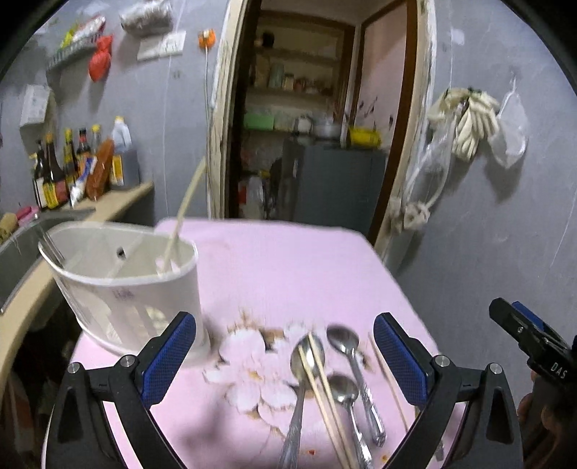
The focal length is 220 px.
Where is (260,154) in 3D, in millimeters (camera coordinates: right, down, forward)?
(-212, -852, 1815)

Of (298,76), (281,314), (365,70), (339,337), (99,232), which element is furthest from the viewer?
(298,76)

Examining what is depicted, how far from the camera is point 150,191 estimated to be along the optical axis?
677 millimetres

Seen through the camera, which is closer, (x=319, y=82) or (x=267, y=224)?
(x=267, y=224)

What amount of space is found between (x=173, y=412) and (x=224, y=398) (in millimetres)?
55

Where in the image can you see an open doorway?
(310,126)

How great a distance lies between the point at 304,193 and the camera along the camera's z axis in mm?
1124

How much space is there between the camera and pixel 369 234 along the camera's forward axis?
1.04 m

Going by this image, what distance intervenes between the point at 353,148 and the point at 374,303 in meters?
1.03

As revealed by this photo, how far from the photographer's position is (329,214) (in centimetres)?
121.6

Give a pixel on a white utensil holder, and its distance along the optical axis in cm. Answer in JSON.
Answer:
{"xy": [123, 285], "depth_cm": 12.2}

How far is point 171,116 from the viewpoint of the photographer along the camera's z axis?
0.55 meters

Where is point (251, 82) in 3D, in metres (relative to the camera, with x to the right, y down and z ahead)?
(-0.287, -1.438, 1.466)

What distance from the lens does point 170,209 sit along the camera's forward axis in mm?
727

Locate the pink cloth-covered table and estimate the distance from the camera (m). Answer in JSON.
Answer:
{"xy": [289, 260], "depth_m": 0.379}

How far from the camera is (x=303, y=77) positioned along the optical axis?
5.006 ft

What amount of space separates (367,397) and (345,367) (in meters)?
0.05

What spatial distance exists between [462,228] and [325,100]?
1.71 m

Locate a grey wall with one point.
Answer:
(505,224)

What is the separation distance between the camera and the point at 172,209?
0.73 metres

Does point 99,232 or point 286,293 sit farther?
point 286,293

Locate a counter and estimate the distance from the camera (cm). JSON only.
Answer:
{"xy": [119, 202], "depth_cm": 50.1}

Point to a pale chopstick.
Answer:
[181, 212]
